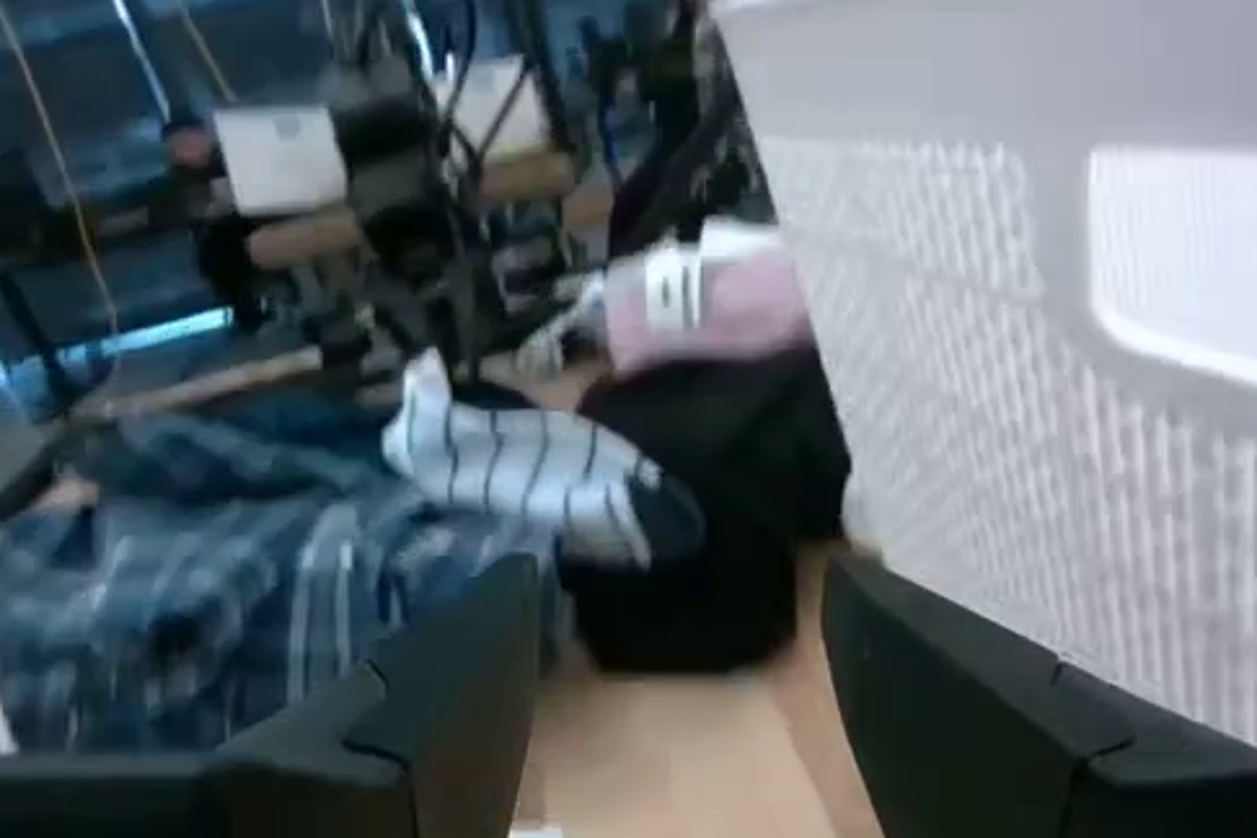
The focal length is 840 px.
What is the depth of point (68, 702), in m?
0.290
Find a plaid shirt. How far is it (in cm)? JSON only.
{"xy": [179, 601], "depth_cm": 27.2}
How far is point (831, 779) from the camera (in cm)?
26.5
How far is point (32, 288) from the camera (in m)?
4.030
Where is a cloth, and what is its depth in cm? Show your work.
Pixel: (531, 466)
Edges: (401, 412), (696, 544)
Span in the image = sqrt((696 - 401)^2 + (544 - 412)^2) = 323 px
Actual span: about 14.5 cm
Depth = focal length * actual span / span in the image = 840 * 14.5 / 323 = 37.7 cm
